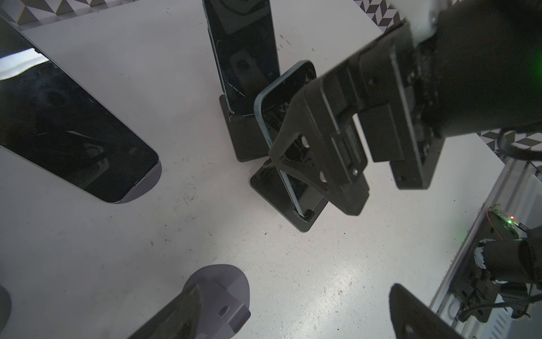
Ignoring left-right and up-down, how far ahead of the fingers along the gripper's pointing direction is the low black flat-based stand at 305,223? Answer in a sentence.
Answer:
To be level with the low black flat-based stand at 305,223, the gripper must still advance 6.6 in.
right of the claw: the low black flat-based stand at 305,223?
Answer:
Yep.
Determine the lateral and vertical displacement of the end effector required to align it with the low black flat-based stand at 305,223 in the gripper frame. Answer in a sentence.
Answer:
In the gripper frame, pointing the fingers straight at the low black flat-based stand at 305,223 calls for a shift of 1.1 in to the right and 3.8 in down.
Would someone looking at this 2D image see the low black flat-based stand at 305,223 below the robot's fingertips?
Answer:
Nope.
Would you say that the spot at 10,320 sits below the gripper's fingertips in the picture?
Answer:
Yep.
